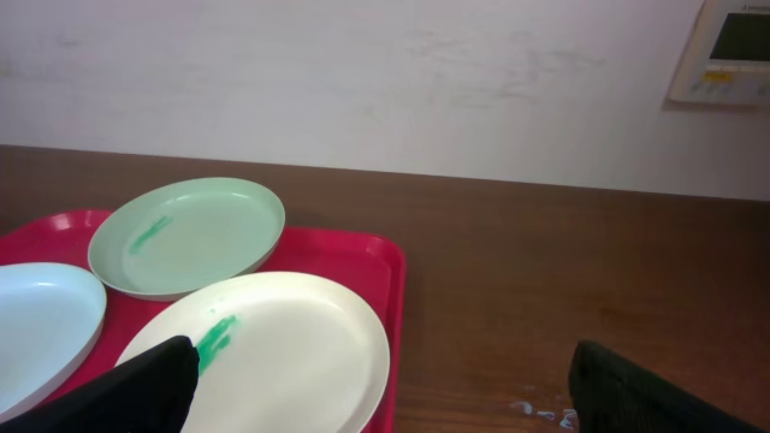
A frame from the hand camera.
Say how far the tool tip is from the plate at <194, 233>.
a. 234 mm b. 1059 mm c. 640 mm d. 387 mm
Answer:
d
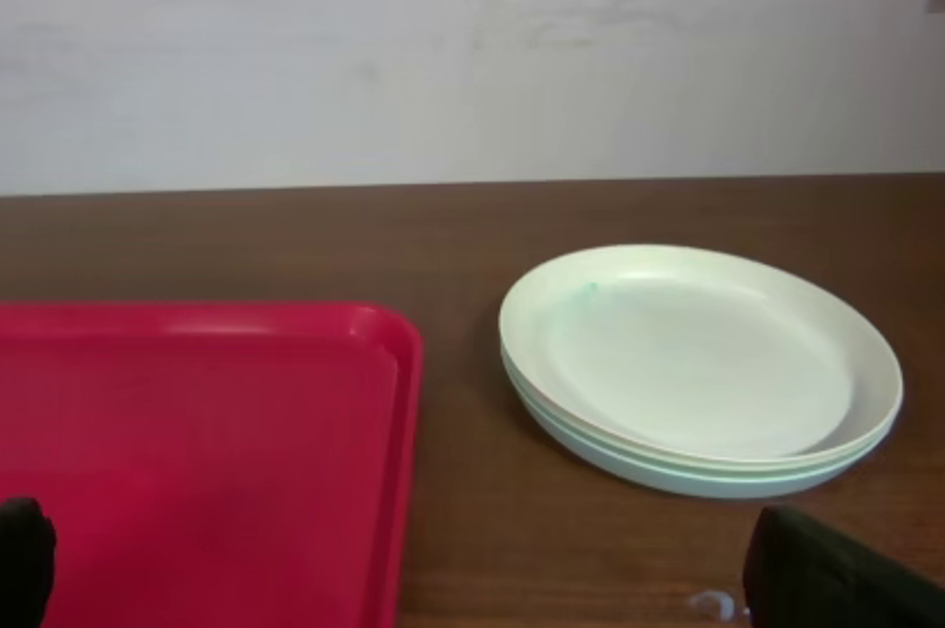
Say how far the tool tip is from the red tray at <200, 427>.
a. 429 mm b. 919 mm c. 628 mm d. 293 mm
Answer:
d
